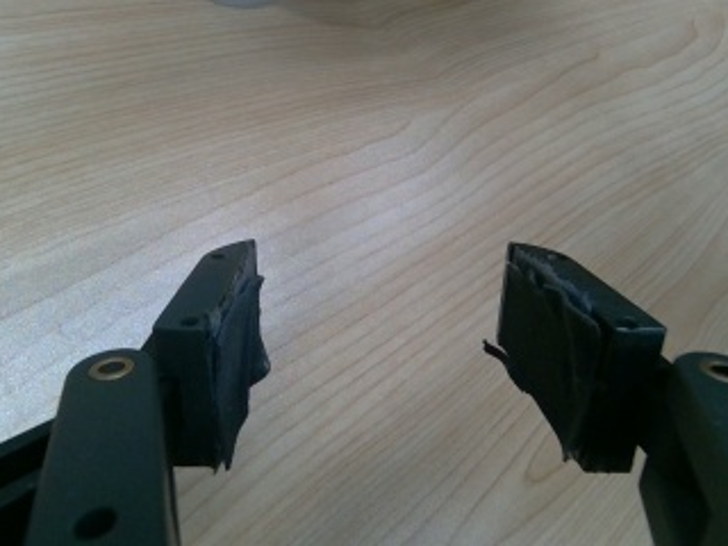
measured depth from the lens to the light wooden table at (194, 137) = 15.8 centimetres.
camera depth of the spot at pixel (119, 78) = 15.5 centimetres.
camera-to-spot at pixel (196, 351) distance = 6.8 centimetres.
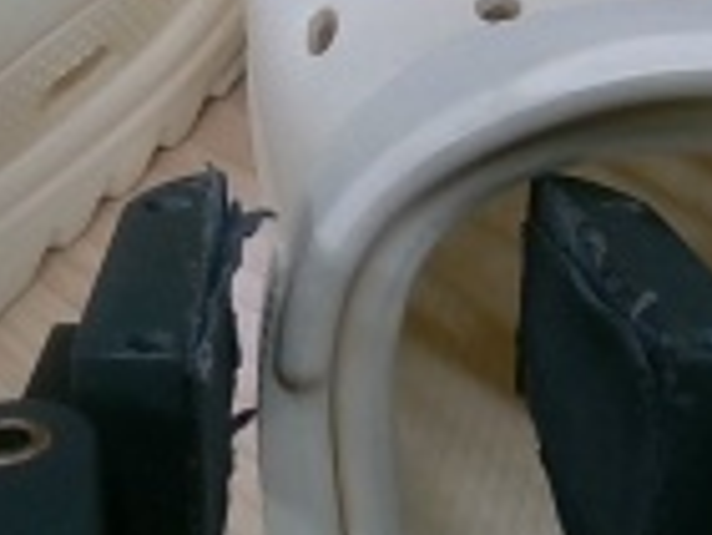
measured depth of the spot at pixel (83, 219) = 22.3 centimetres.
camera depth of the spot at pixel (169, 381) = 7.4 centimetres.
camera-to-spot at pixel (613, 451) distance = 8.0 centimetres.
